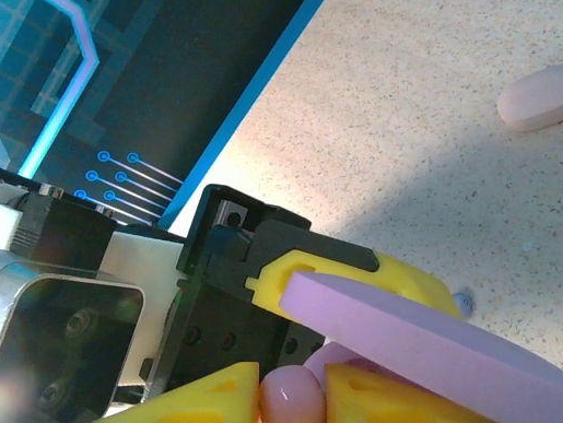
Guess how far pixel column 143, row 347 is from the lens. -> 0.146 m
How much distance separates the camera from pixel column 47, row 78? -> 0.580 m
Which is farther away in this picture, pixel column 6, row 280 or pixel column 552, row 186? -> pixel column 552, row 186
Quick one: depth of pixel column 442, row 224? -> 0.368 m
What distance is there between pixel column 6, row 280 and pixel column 192, row 153? -> 0.656 m
how far is pixel column 143, row 347 from pixel column 442, row 224 in real life -> 0.292 m
